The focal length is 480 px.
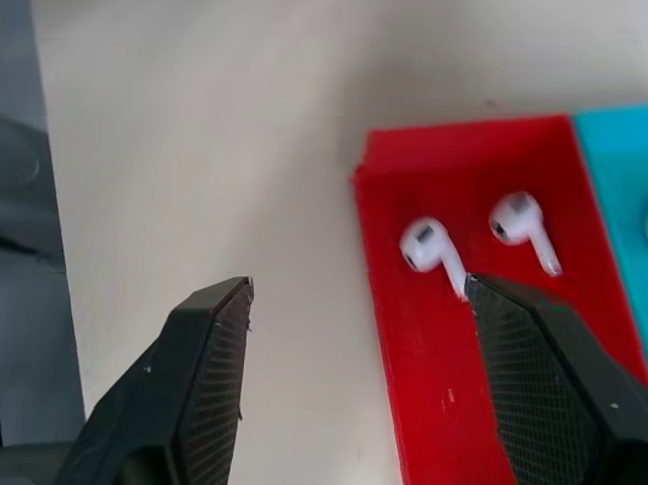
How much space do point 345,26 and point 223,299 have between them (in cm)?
18.4

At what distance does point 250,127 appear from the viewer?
0.678 ft

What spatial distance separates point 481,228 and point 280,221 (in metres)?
0.082

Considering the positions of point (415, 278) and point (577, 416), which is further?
point (415, 278)

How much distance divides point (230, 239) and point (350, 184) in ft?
0.176

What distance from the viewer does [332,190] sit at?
198 millimetres

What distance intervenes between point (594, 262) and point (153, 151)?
0.180 metres

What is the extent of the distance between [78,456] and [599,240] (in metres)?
0.182

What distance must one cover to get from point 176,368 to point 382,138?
0.429 feet

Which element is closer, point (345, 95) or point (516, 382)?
point (516, 382)

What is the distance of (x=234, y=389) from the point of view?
0.278 ft

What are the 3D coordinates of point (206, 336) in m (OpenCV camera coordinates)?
(-0.017, 0.014, 0.071)

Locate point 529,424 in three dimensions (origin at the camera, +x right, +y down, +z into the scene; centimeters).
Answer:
(3.2, 2.9, 7.4)

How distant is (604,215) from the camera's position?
0.659ft

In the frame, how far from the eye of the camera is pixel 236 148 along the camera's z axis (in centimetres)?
20.3

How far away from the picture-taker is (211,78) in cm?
21.4

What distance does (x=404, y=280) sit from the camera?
0.186 metres

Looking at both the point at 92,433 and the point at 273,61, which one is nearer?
the point at 92,433

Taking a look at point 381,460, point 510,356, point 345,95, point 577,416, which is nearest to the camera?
point 577,416

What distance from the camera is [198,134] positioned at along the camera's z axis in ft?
0.670

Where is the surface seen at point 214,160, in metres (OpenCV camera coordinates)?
(-0.045, -0.034, 0.201)

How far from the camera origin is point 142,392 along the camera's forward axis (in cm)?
6.4

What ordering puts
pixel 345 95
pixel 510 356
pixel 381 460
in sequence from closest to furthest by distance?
pixel 510 356
pixel 381 460
pixel 345 95
